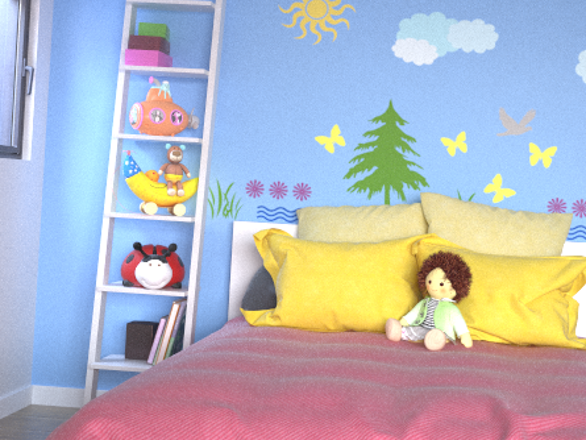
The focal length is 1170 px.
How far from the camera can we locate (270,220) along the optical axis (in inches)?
187

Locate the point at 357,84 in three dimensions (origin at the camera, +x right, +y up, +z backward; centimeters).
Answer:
(26, 54, -468)

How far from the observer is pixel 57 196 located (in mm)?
4877

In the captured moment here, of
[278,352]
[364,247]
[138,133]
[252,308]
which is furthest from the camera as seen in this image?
[138,133]

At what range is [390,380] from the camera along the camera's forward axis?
10.3 feet

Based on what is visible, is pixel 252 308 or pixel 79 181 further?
pixel 79 181

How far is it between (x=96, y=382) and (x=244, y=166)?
40.5 inches

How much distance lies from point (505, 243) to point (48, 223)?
1897 millimetres

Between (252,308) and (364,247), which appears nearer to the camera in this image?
(364,247)

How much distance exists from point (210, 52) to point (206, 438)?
2.43m

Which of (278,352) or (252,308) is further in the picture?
(252,308)

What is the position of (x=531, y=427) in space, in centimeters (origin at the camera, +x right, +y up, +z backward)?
(54, -47, -263)

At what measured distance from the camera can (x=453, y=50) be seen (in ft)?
15.2

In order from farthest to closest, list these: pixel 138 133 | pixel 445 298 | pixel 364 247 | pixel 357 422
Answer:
pixel 138 133 → pixel 364 247 → pixel 445 298 → pixel 357 422

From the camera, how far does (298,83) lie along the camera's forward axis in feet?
15.5

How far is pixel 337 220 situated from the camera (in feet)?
14.6

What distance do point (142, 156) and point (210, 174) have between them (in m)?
0.29

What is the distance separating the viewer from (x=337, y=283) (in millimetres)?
4014

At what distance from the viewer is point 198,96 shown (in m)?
4.78

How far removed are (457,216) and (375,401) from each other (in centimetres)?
162

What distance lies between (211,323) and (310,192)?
669mm

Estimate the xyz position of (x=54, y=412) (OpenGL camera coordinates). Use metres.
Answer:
(-0.95, -0.77, -4.74)

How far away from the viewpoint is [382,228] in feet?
14.3
